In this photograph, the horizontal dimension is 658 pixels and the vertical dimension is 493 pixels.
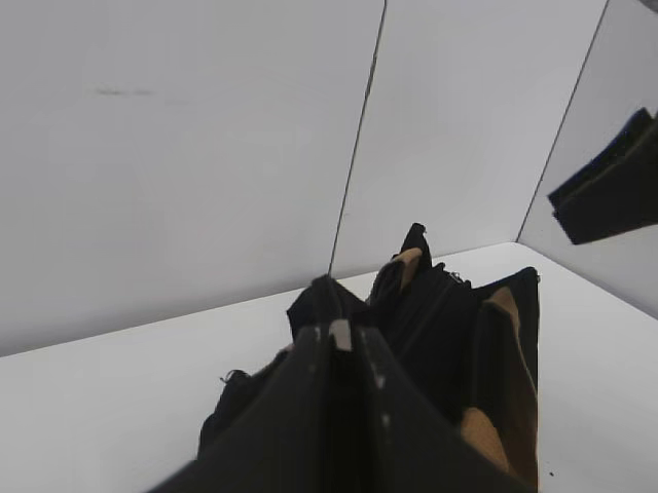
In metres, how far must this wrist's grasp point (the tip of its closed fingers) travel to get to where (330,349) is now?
0.01

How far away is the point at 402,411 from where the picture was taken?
82 mm

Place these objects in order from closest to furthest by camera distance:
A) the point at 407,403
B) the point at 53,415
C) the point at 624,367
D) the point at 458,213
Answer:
the point at 407,403
the point at 53,415
the point at 624,367
the point at 458,213

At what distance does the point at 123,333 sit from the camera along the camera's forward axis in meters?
0.48

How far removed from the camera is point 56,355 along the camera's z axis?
0.44 metres

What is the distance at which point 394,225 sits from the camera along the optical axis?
0.67m

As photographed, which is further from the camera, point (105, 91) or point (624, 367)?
point (624, 367)

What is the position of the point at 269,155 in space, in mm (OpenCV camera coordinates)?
(-59, -74, 507)

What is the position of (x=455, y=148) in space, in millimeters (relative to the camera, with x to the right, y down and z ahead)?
(165, -106, 660)

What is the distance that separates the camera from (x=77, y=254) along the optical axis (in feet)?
1.46

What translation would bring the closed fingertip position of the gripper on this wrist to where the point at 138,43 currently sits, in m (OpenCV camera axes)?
(-0.149, -0.178, 0.272)

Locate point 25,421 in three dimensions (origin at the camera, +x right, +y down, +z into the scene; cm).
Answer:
(-22.4, 14.2, 37.6)

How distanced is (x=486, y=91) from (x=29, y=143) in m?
0.51

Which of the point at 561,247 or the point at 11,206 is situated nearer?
the point at 11,206

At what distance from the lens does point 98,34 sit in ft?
1.23

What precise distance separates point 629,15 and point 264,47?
525mm

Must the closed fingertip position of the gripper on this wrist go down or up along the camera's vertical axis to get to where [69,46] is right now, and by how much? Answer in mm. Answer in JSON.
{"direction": "up", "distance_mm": 167}

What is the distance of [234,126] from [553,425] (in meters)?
0.40

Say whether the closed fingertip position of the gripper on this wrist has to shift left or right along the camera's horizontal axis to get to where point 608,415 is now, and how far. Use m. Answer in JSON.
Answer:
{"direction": "right", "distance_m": 0.265}

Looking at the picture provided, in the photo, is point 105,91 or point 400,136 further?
point 400,136

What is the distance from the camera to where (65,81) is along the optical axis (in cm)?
37.6

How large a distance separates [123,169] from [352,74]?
0.785 feet

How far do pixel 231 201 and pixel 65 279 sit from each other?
16.4 centimetres

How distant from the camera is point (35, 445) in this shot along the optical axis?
0.36 metres

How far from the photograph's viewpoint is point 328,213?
0.59 meters

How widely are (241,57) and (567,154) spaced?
0.55 m

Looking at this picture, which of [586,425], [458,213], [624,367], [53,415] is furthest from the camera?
[458,213]
